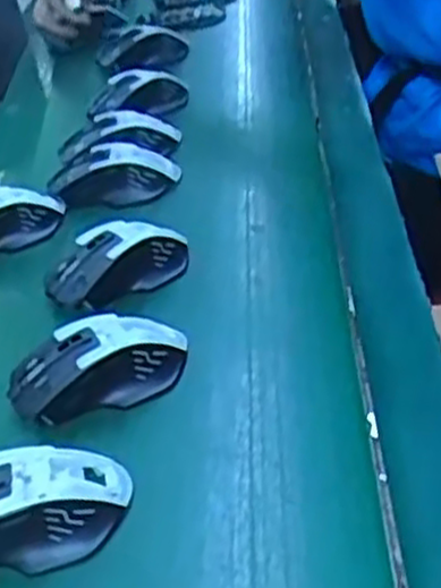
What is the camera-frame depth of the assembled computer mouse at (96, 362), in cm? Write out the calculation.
Opposite edges: (9, 385), (188, 343)
Physical span across the line of sight ≈ 11.8 cm
Span in pixels = √((188 - 9)² + (385 - 343)²) = 184 px
Focal length ≈ 860 px
Distance from the camera = focal length · physical span / span in pixels = 860 · 11.8 / 184 = 55.2 cm
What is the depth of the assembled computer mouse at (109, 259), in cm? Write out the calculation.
Opposite edges: (45, 286), (187, 240)
Physical span across the line of sight ≈ 11.4 cm
Span in pixels = √((187 - 45)² + (286 - 240)²) = 149 px
Distance from the camera = focal length · physical span / span in pixels = 860 · 11.4 / 149 = 65.8 cm
